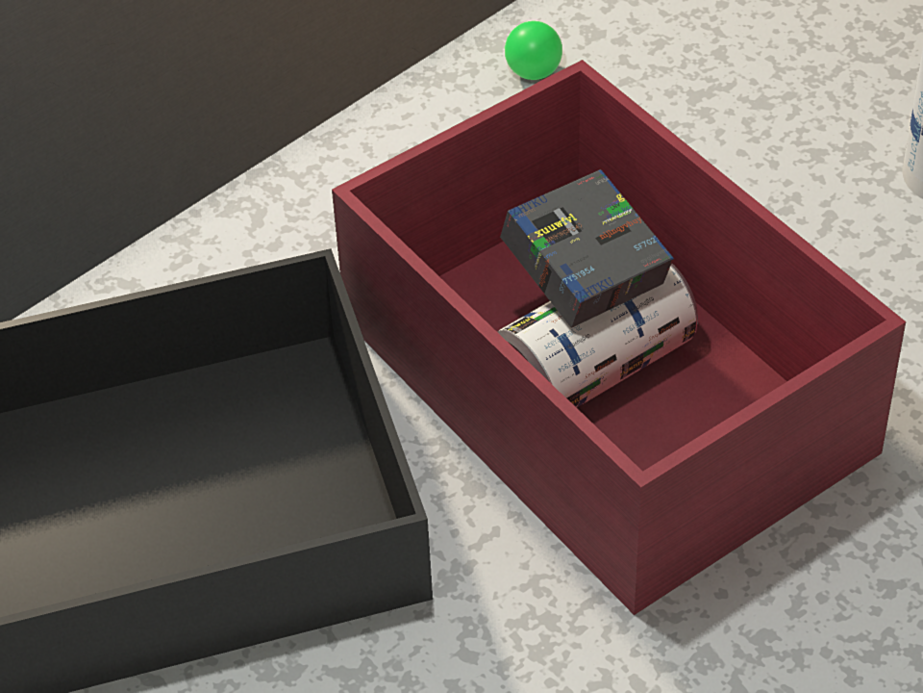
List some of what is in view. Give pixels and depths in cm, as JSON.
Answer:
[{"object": "box", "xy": [586, 247], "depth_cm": 130.8}]

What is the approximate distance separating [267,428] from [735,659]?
0.33 metres

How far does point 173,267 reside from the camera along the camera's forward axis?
1454 millimetres

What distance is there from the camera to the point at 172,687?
1224 millimetres

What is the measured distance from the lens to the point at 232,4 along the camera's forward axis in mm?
1760

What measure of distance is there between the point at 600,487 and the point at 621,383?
0.17 metres

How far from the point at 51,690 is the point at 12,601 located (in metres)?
0.07

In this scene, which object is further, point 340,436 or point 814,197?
point 814,197

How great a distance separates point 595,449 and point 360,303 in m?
0.25

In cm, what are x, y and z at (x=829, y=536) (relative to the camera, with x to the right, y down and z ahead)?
(22.2, 11.4, 128.4)

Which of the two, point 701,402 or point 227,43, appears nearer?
point 701,402

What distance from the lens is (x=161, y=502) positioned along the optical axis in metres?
1.31

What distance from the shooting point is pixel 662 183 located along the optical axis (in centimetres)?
137.7

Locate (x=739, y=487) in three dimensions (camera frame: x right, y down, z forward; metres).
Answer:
(0.161, 0.082, 1.234)

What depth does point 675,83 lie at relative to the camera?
156.7 cm

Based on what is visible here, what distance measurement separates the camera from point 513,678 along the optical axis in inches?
48.12

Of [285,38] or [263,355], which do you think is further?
[285,38]

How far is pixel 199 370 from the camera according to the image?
1.39 metres
